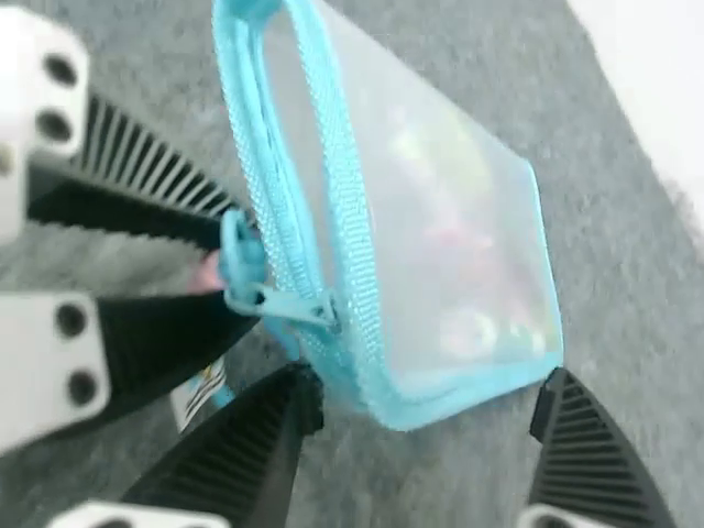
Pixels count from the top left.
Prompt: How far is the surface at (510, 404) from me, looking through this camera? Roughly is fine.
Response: 268 mm

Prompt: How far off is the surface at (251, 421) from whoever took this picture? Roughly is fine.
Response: 100 mm

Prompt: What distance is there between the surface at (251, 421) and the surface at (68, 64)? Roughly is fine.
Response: 84 mm

